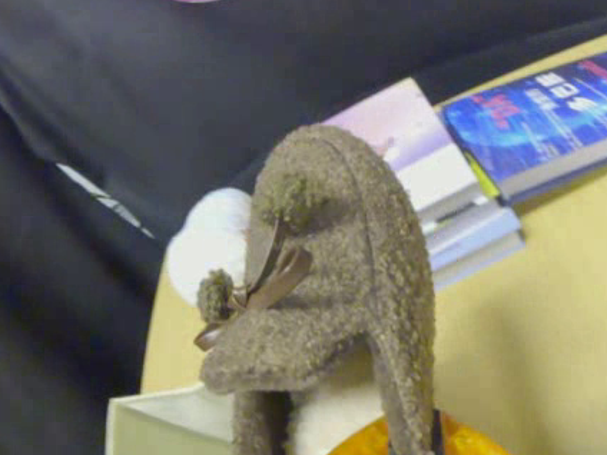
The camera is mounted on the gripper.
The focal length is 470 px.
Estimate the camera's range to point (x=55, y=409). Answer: Around 22.9 inches.
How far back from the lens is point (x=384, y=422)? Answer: Around 4.9 inches.
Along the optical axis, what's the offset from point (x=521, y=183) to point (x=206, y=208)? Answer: Around 8.3 inches.
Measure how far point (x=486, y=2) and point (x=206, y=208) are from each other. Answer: Around 22.9 inches.
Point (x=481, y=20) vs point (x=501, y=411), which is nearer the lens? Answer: Point (x=501, y=411).
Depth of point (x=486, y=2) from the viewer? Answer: Around 26.0 inches.
